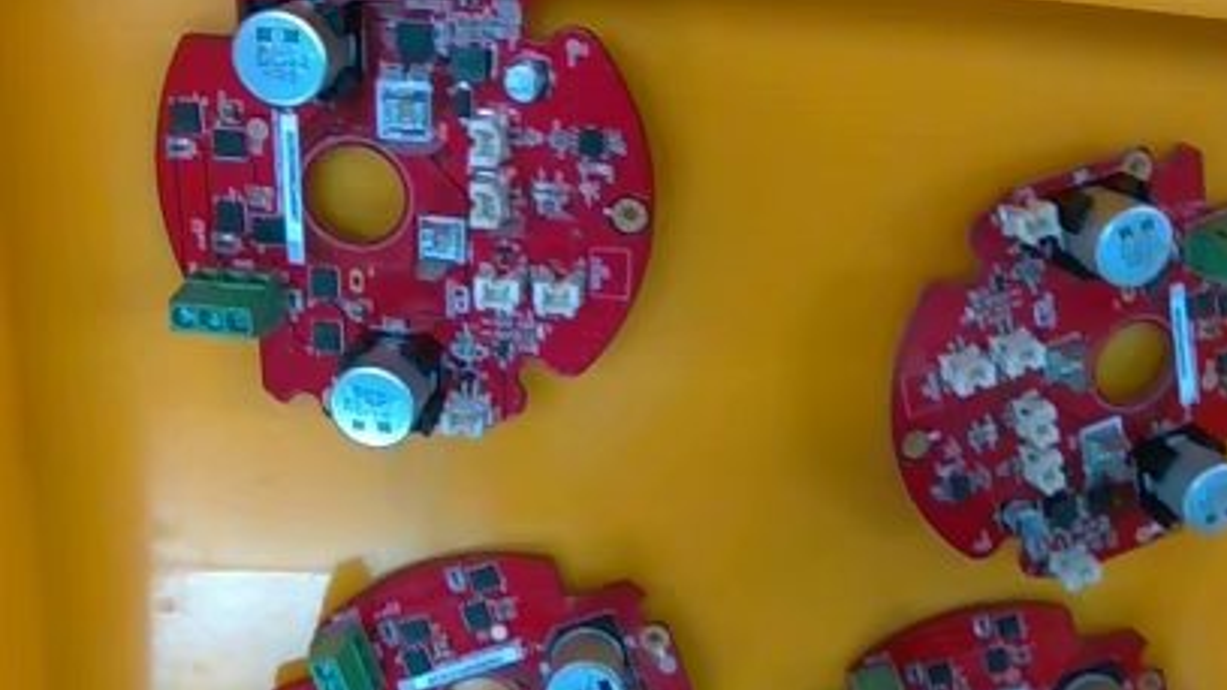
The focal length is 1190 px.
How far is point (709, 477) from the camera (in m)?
0.252
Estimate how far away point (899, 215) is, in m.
0.234
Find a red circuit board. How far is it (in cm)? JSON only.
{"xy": [571, 191], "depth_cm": 21.2}
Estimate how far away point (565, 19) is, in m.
0.213
